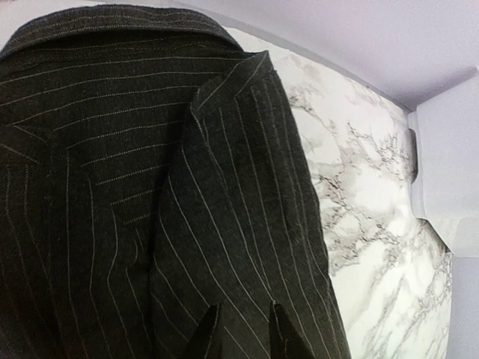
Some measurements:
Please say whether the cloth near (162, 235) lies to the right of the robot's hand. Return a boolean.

false

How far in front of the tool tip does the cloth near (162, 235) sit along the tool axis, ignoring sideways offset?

3 cm

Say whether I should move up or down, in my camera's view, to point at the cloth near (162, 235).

up

